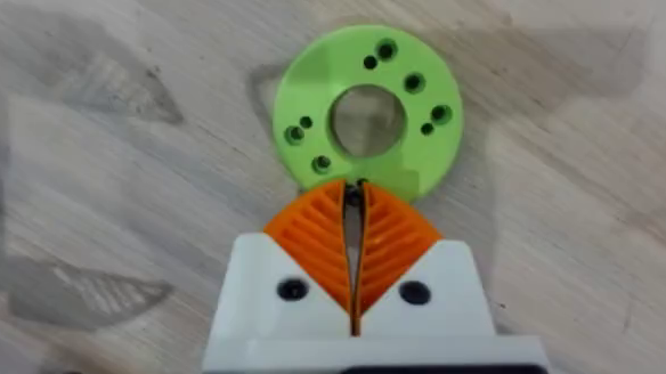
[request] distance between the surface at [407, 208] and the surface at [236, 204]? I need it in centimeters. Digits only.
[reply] 10.4
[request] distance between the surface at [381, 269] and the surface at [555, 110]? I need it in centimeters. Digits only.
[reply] 12.8
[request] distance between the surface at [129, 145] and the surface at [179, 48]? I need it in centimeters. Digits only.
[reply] 6.1
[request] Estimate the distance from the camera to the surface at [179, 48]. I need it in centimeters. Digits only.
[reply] 21.6
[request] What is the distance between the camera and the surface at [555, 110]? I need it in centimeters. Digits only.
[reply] 20.7
